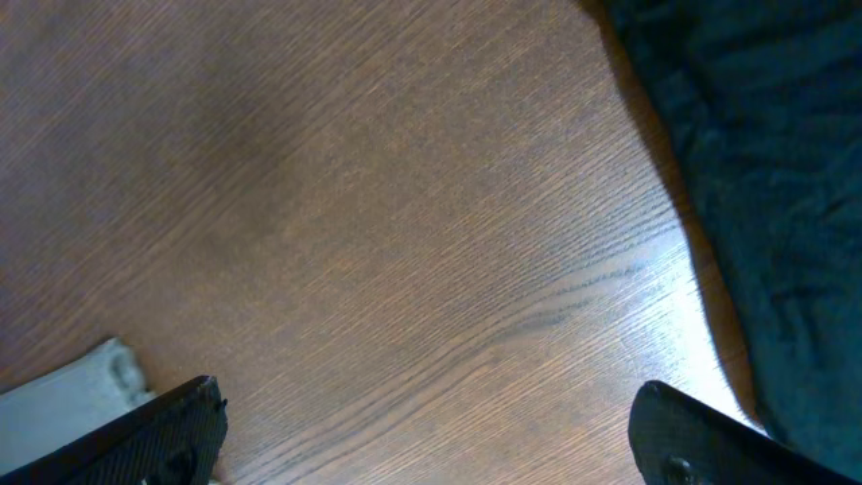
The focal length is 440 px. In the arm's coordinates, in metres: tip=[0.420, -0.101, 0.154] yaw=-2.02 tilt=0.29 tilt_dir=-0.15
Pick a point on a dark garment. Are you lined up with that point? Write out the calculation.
Dark garment: pixel (746, 62)
Where the gripper would land: (453, 257)
Error right in the image: about 0.136 m
Error up in the image: about 0.100 m
Image right, in the arm's axes = (cos(yaw), sin(yaw)) = (cos(-2.02), sin(-2.02)) = (-0.434, -0.901)
Image up, in the arm's axes = (-sin(yaw), cos(yaw)) = (0.901, -0.434)
Move = error right * image right + error up * image up = 0.136 * (-0.434, -0.901) + 0.100 * (0.901, -0.434) = (0.031, -0.166) m
Target = tip + move = (0.420, -0.101) + (0.031, -0.166) = (0.451, -0.267) m
Length of the move = sqrt(0.031^2 + (-0.166)^2) = 0.169 m
Lined up (within 0.02 m)? 0.169 >= 0.02, so no
